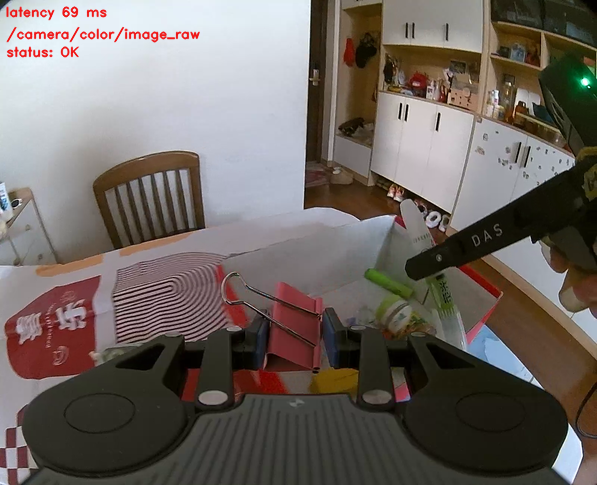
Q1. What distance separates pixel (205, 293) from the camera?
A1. Around 40.4 centimeters.

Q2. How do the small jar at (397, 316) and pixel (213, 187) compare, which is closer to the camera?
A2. The small jar at (397, 316).

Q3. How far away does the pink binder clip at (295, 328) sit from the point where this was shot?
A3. Around 14.2 centimeters.

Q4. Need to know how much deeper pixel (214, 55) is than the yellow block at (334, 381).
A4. Around 59.9 centimeters.

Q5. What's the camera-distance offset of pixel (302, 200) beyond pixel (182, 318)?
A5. Around 108.9 centimeters.

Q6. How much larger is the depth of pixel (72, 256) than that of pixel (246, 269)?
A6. Around 64.1 centimeters.

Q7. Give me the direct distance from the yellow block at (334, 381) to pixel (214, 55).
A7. Around 112.7 centimeters.

